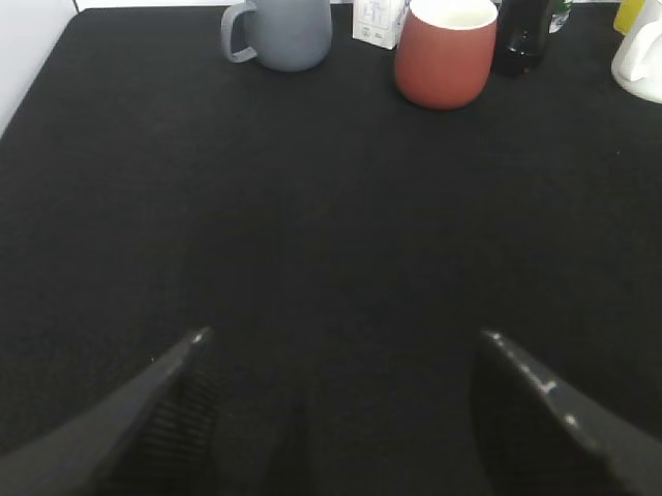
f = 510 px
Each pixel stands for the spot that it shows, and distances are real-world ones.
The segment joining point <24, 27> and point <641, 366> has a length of twenty-four inches.
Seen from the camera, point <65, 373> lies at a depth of twelve inches.
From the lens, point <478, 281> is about fourteen inches away.
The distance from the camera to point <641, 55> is eighteen inches.
